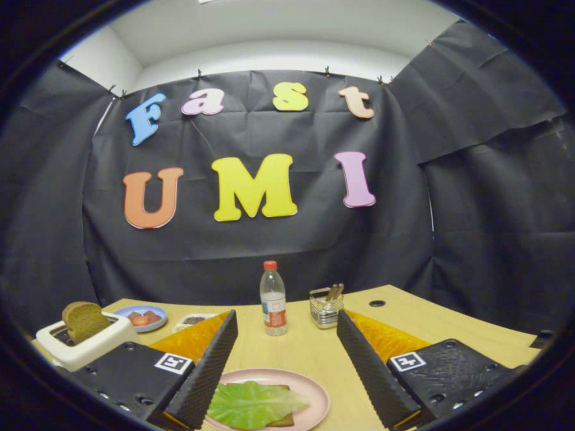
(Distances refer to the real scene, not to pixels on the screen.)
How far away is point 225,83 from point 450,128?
4.029ft

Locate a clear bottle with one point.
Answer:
[274, 308]

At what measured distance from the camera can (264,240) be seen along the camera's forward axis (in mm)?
868

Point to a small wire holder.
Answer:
(326, 306)

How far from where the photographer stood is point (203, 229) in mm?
831

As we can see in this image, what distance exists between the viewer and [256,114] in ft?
3.04

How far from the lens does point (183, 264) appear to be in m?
0.79

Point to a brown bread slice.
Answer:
(84, 320)

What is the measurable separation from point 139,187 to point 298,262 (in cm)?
85.0

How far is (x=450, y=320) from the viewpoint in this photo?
33.2 cm

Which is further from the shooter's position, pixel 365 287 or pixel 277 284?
pixel 365 287

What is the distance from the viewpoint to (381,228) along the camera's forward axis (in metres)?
0.94

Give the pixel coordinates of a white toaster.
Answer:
[82,346]

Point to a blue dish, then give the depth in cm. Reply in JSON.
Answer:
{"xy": [146, 318], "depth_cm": 46.0}

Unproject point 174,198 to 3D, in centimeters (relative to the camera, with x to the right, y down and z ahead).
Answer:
(-50.4, -8.8, 82.3)

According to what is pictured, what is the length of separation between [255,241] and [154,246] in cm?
46.5

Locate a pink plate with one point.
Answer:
[313, 397]

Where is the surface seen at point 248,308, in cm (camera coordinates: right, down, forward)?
(-14.3, 38.1, 66.2)

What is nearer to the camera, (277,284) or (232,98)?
(277,284)

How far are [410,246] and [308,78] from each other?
1.25 m

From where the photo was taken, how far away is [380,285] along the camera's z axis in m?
0.91

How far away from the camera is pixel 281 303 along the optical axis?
46.9 cm
